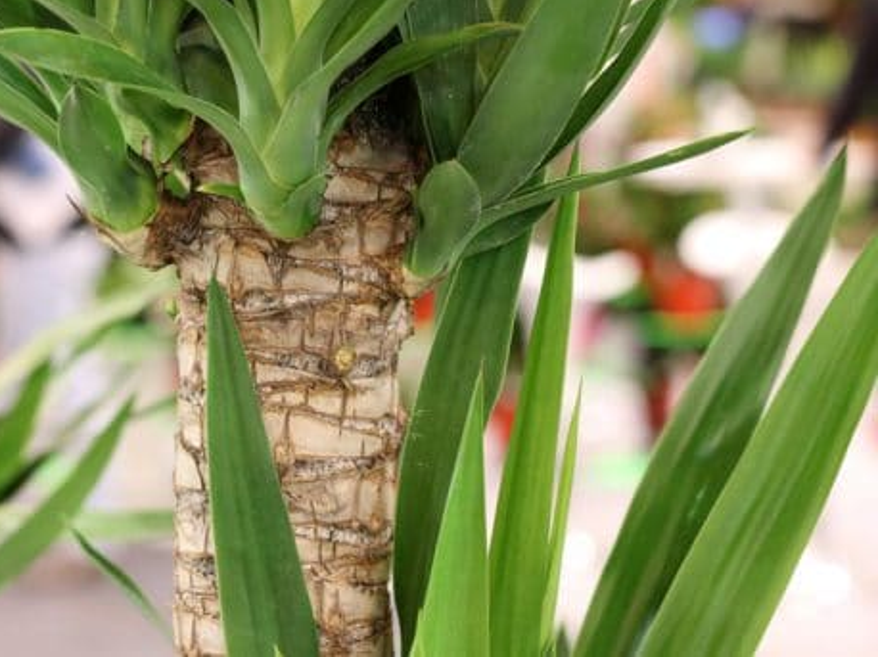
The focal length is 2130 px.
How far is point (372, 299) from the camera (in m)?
0.72
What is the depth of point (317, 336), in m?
0.72
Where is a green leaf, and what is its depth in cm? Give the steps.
Position in the image: (451, 405)
Edge pixels: (405, 646), (512, 240)
Span in the image = sqrt((512 - 405)**2 + (646 - 240)**2) = 420 px
Physical span ~ 15.0 cm
Distance from the camera = focal length * physical span / span in the image = 2130 * 15.0 / 420 = 76.1 cm
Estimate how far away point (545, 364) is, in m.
0.77
